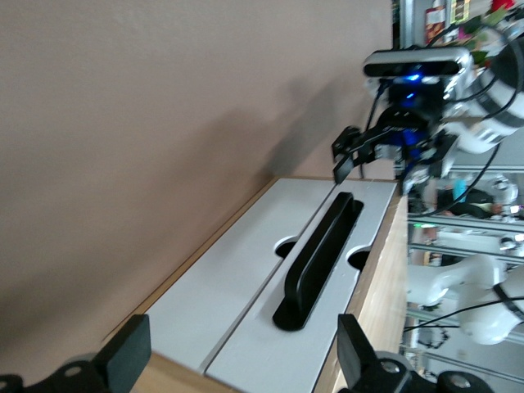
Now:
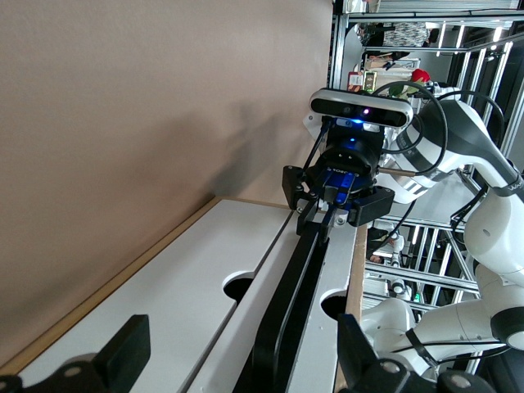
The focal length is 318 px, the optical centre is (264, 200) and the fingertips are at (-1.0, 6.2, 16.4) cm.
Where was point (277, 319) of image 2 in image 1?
[300, 267]
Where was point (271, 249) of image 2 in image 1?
[314, 216]
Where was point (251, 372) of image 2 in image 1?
[286, 304]
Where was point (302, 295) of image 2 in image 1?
[330, 250]
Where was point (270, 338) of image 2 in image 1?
[294, 280]
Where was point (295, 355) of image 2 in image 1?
[318, 294]
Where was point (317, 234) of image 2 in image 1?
[347, 201]
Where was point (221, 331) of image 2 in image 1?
[271, 279]
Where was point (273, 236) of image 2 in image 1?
[317, 205]
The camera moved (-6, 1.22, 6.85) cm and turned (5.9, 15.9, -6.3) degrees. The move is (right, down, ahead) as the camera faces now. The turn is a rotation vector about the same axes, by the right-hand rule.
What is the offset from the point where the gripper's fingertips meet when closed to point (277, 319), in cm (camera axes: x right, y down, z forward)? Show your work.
Match in image 1: (300, 267)
Lens distortion: small
With the camera's turn undone = (300, 267) rotated by (-5.9, -15.9, 6.3) degrees = (201, 302)
Disparity in x = 201 − 277 = -76 px
Pixels from centre = 201 − 264 = -63 px
Depth = (focal length × move right − pixels from centre × move ahead) ÷ disparity = (318 × (-6) − (-63) × 6.85) ÷ (-76) = (-1908 − (-431.55)) ÷ (-76) = -1476.45 ÷ (-76) = 19.4 cm
Right of the camera = (x − centre x) × depth ÷ focal length = (277 − 264) × 19.4 ÷ 318 = 0.8 cm
Down from the camera = (y − centre y) × depth ÷ focal length = (319 − 200) × 19.4 ÷ 318 = 7.3 cm
From the fingertips = (right, down, depth) − fingertips = (0.8, 7.3, 19.4) − (-1.0, 6.2, 16.4) = (1.8, 1.1, 3.0) cm
Between the fingers? no
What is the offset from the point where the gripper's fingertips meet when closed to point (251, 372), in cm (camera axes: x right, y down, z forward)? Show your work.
Match in image 1: (286, 304)
Lens distortion: small
With the camera's turn undone = (286, 304) rotated by (-5.9, -15.9, 6.3) degrees = (181, 342)
Disparity in x = 181 − 251 = -70 px
Pixels from centre = 181 − 264 = -83 px
Depth = (focal length × move right − pixels from centre × move ahead) ÷ disparity = (318 × (-6) − (-83) × 6.85) ÷ (-70) = (-1908 − (-568.55)) ÷ (-70) = -1339.45 ÷ (-70) = 19.1 cm
Right of the camera = (x − centre x) × depth ÷ focal length = (251 − 264) × 19.1 ÷ 318 = -0.8 cm
Down from the camera = (y − centre y) × depth ÷ focal length = (372 − 200) × 19.1 ÷ 318 = 10.3 cm
From the fingertips = (right, down, depth) − fingertips = (-0.8, 10.3, 19.1) − (-1.0, 6.2, 16.4) = (0.2, 4.1, 2.7) cm
Between the fingers? no
